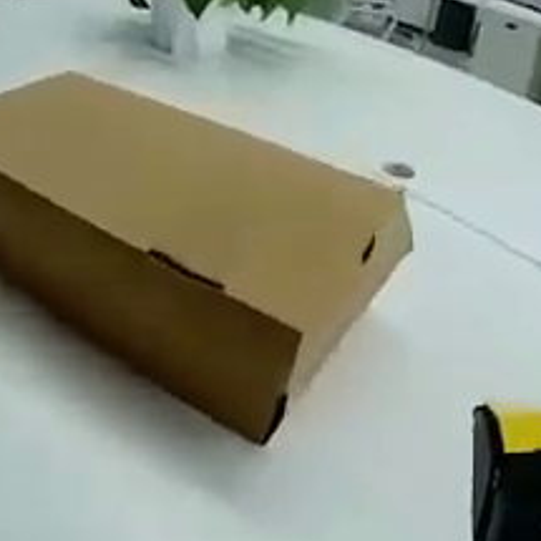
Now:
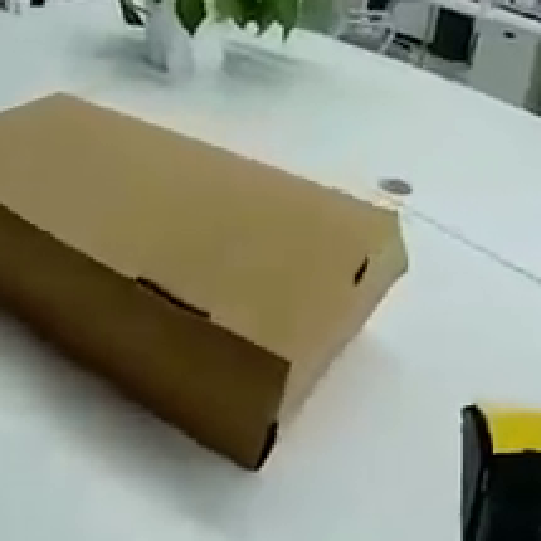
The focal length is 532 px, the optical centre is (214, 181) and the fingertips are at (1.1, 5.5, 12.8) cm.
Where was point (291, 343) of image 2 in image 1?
[301, 315]
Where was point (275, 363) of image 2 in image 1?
[287, 334]
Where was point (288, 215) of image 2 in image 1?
[297, 193]
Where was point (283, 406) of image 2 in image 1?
[292, 379]
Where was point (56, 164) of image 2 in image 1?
[68, 141]
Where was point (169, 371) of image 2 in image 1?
[182, 345]
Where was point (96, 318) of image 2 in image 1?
[109, 292]
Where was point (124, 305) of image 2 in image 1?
[136, 279]
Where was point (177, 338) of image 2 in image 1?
[190, 311]
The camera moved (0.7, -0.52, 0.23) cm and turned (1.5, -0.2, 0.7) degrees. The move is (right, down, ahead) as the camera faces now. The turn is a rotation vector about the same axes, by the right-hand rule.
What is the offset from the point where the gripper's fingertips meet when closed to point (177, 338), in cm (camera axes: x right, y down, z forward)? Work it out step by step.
Match in image 1: (190, 311)
Lens distortion: too large to triangulate
Depth ≈ 23.0 cm
Right of the camera ≈ -1.7 cm
Down from the camera ≈ 7.0 cm
Offset = (right, down, depth) − fingertips = (-1.7, 7.0, 23.0) − (1.1, 5.5, 12.8) = (-2.8, 1.5, 10.2) cm
If I closed now, would that point be between the fingertips? no
